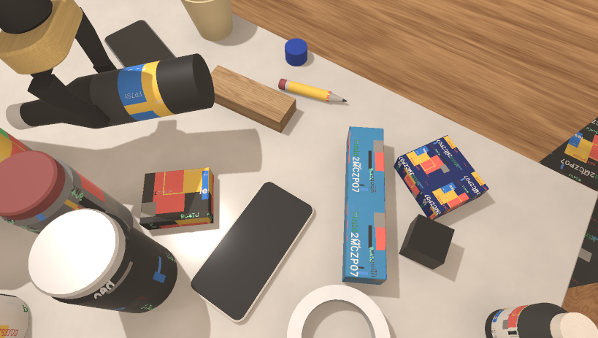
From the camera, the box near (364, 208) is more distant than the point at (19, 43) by 10.8 centimetres.
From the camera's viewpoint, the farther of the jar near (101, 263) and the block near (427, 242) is the block.
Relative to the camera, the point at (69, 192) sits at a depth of 31.6 centimetres.
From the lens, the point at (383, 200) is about 40.2 centimetres away.
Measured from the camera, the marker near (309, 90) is 50.5 centimetres away.
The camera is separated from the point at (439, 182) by 42.2 centimetres.
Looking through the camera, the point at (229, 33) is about 57.6 centimetres away.
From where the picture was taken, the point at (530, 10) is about 53.5 centimetres away.
